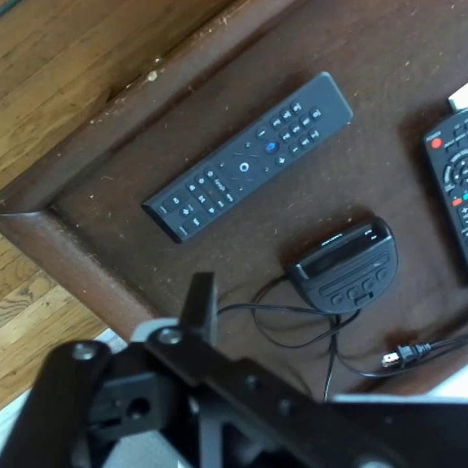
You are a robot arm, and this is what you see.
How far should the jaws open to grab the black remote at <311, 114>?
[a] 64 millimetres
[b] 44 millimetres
b
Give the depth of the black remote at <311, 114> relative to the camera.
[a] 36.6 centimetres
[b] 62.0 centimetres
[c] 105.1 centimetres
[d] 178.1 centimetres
a
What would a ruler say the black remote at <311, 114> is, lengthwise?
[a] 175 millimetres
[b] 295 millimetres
a
